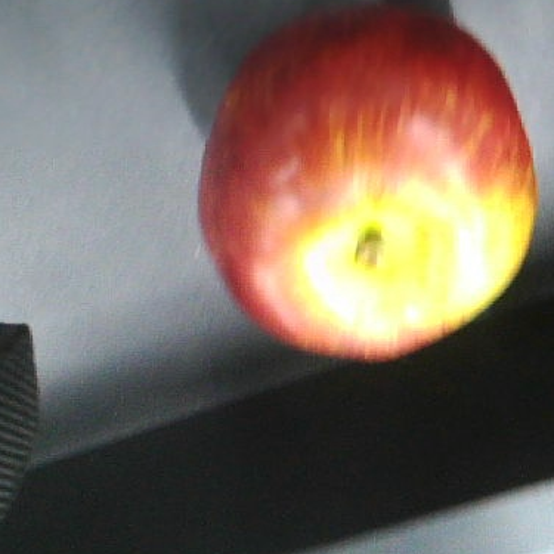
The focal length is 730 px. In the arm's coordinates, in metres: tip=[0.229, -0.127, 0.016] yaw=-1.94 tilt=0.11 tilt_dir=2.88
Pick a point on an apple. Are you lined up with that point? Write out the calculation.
Apple: pixel (367, 191)
Spot straight below the gripper: (302, 288)
Offset right in the picture ≈ 0.012 m
Offset up in the picture ≈ 0.021 m
Picture right, in the arm's axes = (cos(yaw), sin(yaw)) = (cos(-1.94), sin(-1.94)) = (-0.361, -0.933)
Picture up, in the arm's axes = (-sin(yaw), cos(yaw)) = (0.933, -0.361)
Move = offset right × picture right + offset up × picture up = 0.012 × (-0.361, -0.933) + 0.021 × (0.933, -0.361) = (0.015, -0.019) m
New position = tip + move = (0.229, -0.127) + (0.015, -0.019) = (0.244, -0.146) m
Length of the move = √(0.015² + (-0.019)²) = 0.024 m
Lined up (within 0.02 m)? 0.024 ≥ 0.02, so no
